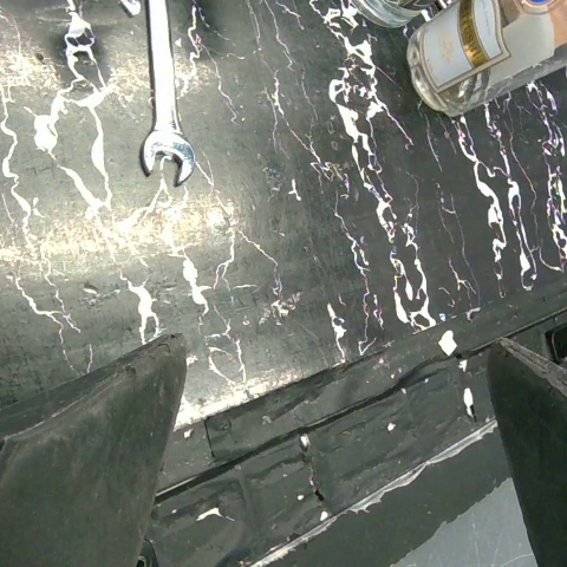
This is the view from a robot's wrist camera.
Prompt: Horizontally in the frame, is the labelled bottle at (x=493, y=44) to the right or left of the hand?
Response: right

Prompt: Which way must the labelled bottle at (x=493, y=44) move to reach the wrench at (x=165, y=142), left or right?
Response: left

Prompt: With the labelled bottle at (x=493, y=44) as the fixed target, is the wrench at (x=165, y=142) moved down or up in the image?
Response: up

